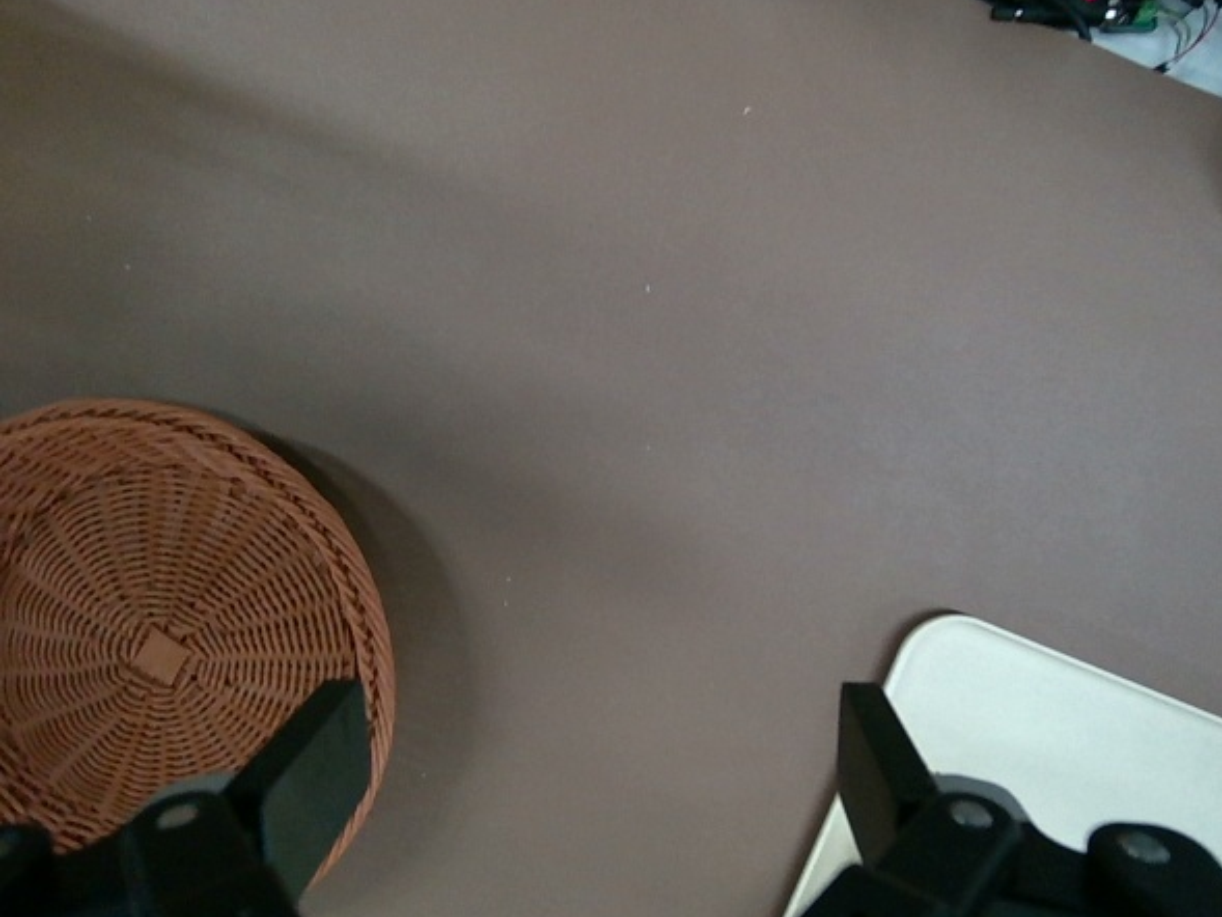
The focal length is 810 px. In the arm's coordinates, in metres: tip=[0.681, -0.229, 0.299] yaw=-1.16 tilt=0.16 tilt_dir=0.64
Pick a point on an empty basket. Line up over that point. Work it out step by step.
Empty basket: at (146, 631)
Spot straight below the gripper: (664, 519)
Offset right in the image ≈ -0.293 m
Offset up in the image ≈ -0.060 m
Image right, in the arm's axes = (cos(yaw), sin(yaw)) = (cos(-1.16), sin(-1.16)) = (0.399, -0.917)
Image up, in the arm's axes = (-sin(yaw), cos(yaw)) = (0.917, 0.399)
Move = offset right · image right + offset up · image up = -0.293 · (0.399, -0.917) + (-0.060) · (0.917, 0.399) = (-0.172, 0.245) m
Goal = tip + move = (0.681, -0.229) + (-0.172, 0.245) = (0.509, 0.016) m
Length of the move = √((-0.172)² + 0.245²) = 0.299 m
Lined up to begin with (within 0.02 m)? 0.299 ≥ 0.02, so no
